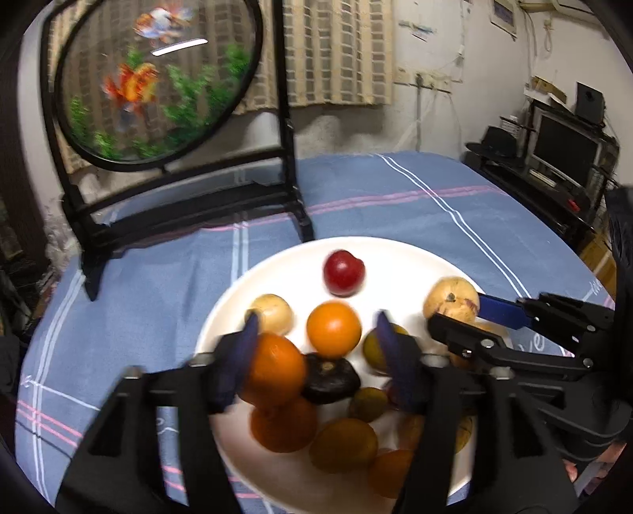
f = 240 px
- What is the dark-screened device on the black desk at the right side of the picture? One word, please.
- Monitor
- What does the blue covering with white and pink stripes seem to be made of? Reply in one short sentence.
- It seems to be made of woven fabric.
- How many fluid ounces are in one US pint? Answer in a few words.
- 16 fluid ounces
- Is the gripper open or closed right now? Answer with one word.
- Open
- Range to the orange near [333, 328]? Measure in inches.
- approximately 5.6 inches
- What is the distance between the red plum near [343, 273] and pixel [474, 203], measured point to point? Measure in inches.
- approximately 11.7 inches
